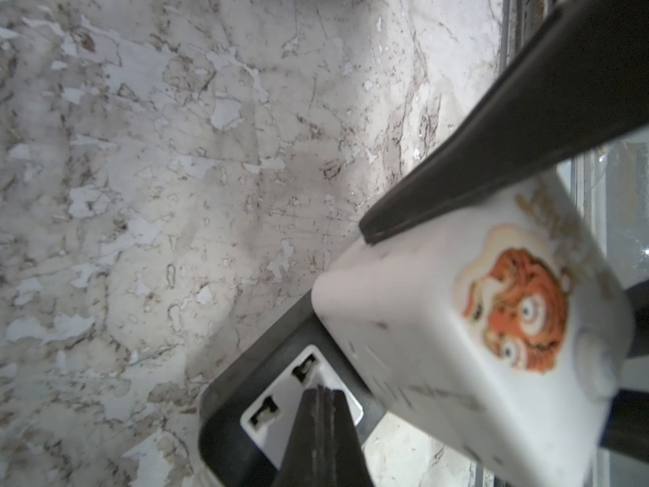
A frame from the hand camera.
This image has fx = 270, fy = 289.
- estimated 3D distance, the plug at [452, 316] to pixel [381, 71] (cm): 16
- pixel [493, 113] or pixel [63, 386] farther away: pixel [63, 386]
- shallower of the plug at [452, 316] and pixel [213, 98]: plug at [452, 316]
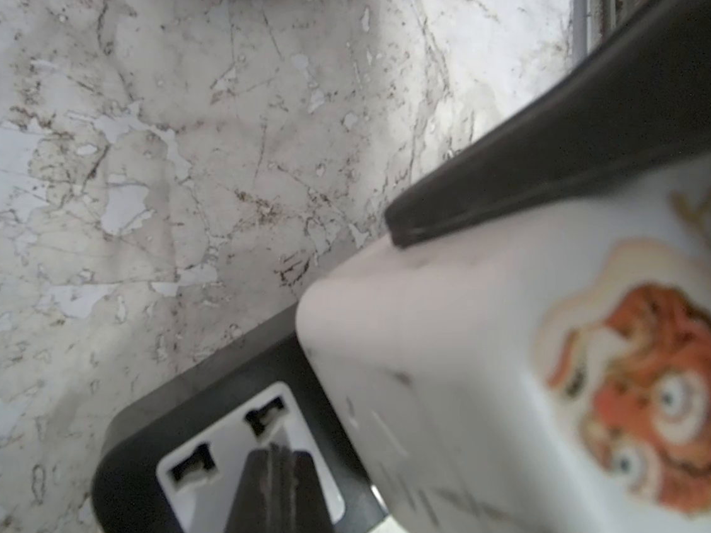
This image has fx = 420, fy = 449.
- estimated 3D distance, pixel [200, 457] to pixel [16, 184] (cm): 7
- pixel [164, 489] or pixel [155, 186] farther away: pixel [155, 186]
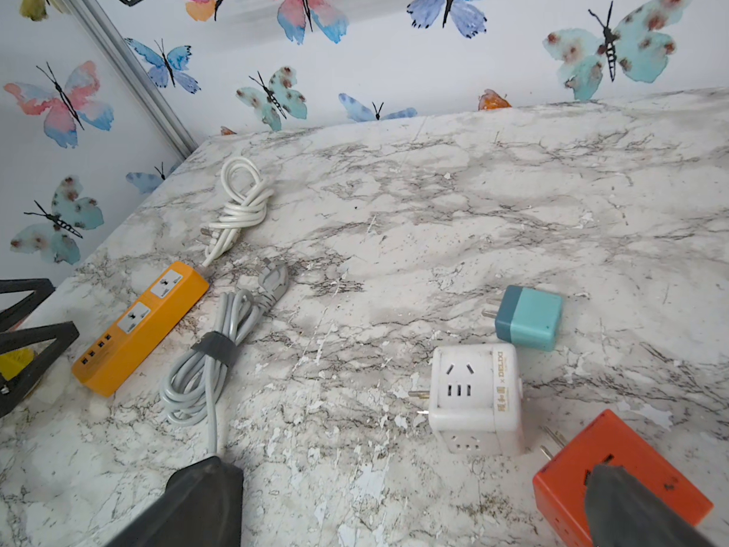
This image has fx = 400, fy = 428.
- estimated 3D distance, the teal plug at [528, 316] to pixel [495, 517] (cm): 14
- the white cube adapter at [475, 394] or the red plug adapter at [651, 470] farther away: white cube adapter
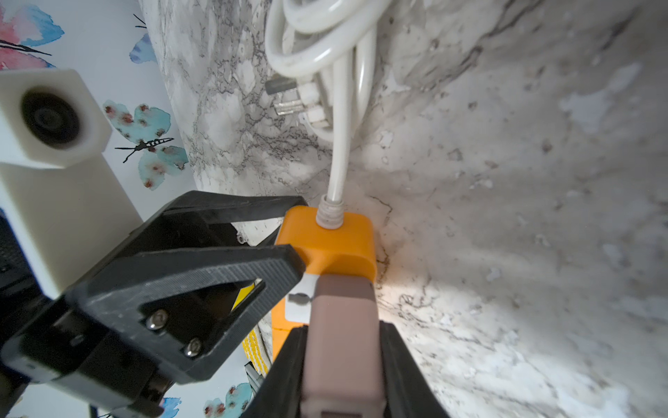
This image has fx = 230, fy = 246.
- estimated 3D distance, the pinkish-brown plug at [343, 326] to pixel [467, 90] (cm): 9
